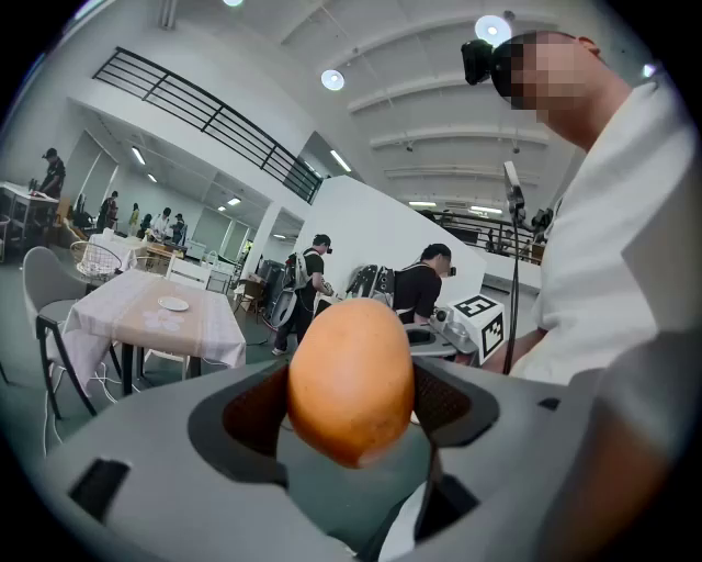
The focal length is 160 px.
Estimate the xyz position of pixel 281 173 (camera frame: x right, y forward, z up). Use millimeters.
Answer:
(-1632, 3346, 2498)

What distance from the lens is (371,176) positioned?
5.671 m

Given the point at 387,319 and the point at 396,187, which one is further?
the point at 396,187

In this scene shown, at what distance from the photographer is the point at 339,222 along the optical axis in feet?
11.055

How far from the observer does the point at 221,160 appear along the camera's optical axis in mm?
2302

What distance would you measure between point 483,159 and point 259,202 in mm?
6616

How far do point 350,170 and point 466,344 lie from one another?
6.528 metres

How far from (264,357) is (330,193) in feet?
12.263

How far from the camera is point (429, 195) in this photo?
626.2 centimetres

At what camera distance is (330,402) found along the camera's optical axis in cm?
7.8

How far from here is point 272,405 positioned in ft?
0.270

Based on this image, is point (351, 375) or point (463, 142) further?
point (463, 142)

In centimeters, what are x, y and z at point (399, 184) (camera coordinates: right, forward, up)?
(213.1, 646.8, 413.1)

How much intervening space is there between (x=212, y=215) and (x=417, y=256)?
7.588 metres

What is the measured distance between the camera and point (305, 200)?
4.156 metres

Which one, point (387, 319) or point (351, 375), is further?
point (387, 319)

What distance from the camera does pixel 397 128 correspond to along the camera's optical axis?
3881mm

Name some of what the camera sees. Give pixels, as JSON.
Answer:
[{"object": "plate", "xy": [173, 305]}]
